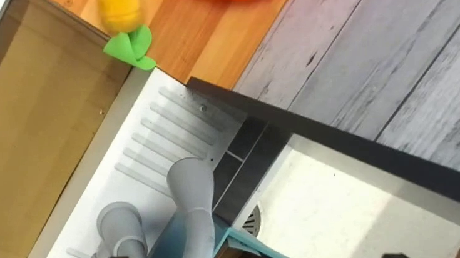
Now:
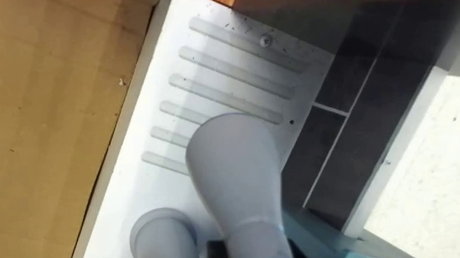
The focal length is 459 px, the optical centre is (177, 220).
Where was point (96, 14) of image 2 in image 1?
[92, 64]
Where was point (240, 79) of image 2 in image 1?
[184, 128]
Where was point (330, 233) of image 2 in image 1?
[224, 225]
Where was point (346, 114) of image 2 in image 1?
[242, 160]
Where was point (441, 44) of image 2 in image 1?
[282, 138]
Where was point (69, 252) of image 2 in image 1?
[39, 227]
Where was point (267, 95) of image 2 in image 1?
[199, 140]
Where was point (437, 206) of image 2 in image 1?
[317, 239]
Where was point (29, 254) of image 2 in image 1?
[9, 224]
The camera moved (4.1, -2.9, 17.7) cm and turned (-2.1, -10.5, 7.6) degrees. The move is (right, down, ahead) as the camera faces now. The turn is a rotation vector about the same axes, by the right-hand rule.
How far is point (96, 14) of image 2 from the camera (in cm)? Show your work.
Same point in image 1: (92, 64)
Lens distortion: small
Corrected for the turn = (92, 64) rotated by (2.1, 10.5, -7.6) degrees = (156, 56)
Disparity in x = 156 - 96 = 60 px
Pixels from centre = 156 - 177 = -21 px
Depth = (focal length × move right - pixels from centre × move ahead) / disparity = (459 × 4.1 - (-21) × 17.7) / 60 = (1881.9 - (-371.7)) / 60 = 2253.6 / 60 = 37.6 cm
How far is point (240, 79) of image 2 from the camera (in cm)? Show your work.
Same point in image 1: (184, 128)
Lens distortion: small
Corrected for the turn = (184, 128) rotated by (2.1, 10.5, -7.6) degrees = (256, 103)
Disparity in y = 103 - 79 = 24 px
Pixels from centre = 103 - 220 = -117 px
Depth = (focal length × move down - pixels from centre × move ahead) / disparity = (459 × (-2.9) - (-117) × 17.7) / 24 = (-1331.1 - (-2070.9)) / 24 = 739.8 / 24 = 30.8 cm
